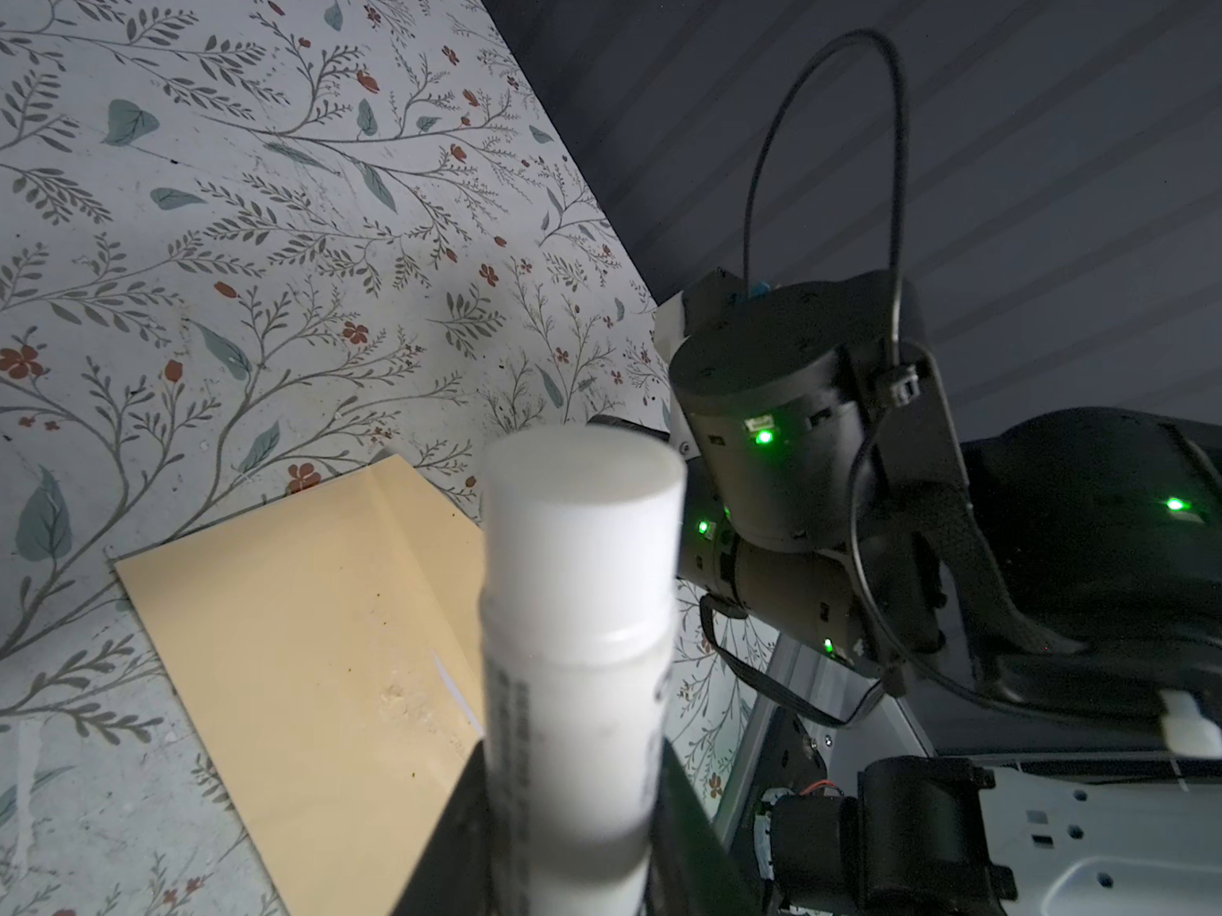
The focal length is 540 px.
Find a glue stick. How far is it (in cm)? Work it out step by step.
Location: (576, 786)
Opposite edges: (485, 681), (667, 684)
Span in pixels = sqrt((667 - 485)^2 + (684 - 681)^2) = 182 px
Real span ≈ 2.1 cm
Depth = focal length * real span / span in pixels = 540 * 2.1 / 182 = 6.2 cm
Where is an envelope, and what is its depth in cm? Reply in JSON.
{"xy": [306, 610], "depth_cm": 23.6}
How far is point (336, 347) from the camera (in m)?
0.293
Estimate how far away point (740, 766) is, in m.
0.399
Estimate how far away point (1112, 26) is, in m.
0.356
